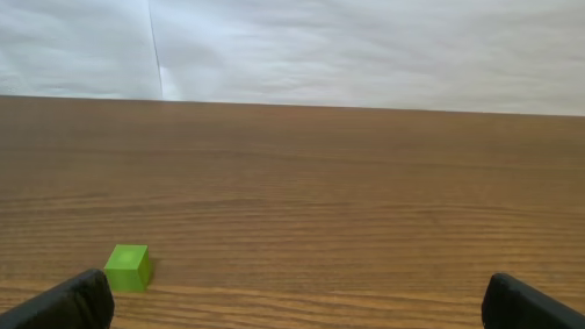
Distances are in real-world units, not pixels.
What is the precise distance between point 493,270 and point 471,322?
6.8 centimetres

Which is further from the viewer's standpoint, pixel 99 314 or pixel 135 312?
pixel 135 312

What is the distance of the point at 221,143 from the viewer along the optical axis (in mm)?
520

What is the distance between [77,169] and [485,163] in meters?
0.51

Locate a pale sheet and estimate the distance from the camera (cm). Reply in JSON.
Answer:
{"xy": [390, 33], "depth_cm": 57.0}

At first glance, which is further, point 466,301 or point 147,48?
point 147,48

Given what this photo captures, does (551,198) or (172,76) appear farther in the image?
(172,76)

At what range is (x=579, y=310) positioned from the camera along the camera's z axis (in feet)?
0.97

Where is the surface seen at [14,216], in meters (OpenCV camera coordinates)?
(-0.280, 0.053, 0.380)

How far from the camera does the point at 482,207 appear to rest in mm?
410

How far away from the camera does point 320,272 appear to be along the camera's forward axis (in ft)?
1.07

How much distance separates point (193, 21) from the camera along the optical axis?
0.57 metres

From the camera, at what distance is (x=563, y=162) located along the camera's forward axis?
497mm

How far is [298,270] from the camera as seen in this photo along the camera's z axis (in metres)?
0.33

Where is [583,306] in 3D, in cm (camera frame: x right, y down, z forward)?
(23.4, 11.4, 29.9)

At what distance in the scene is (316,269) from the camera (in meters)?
0.33

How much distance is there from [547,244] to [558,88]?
359 millimetres

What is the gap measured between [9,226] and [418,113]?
56.0 centimetres
